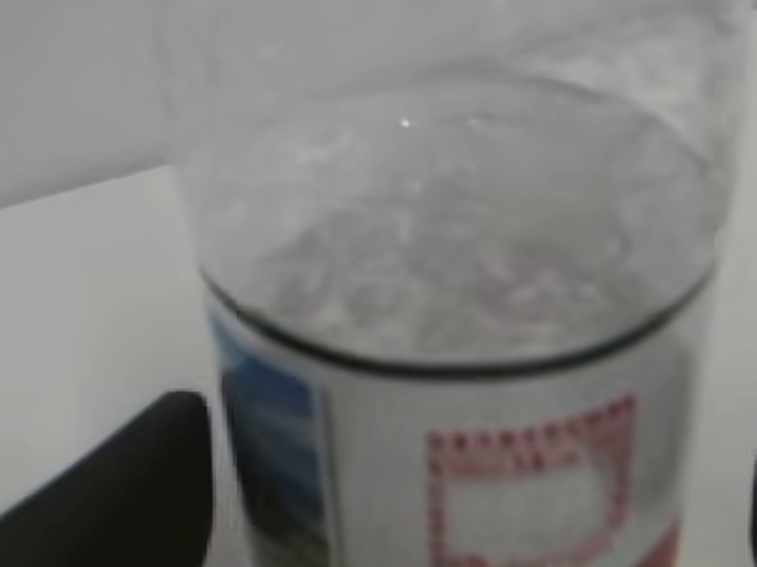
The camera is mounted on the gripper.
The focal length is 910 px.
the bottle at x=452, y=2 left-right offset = 1.6cm left
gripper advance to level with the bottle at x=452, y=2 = 34.3cm
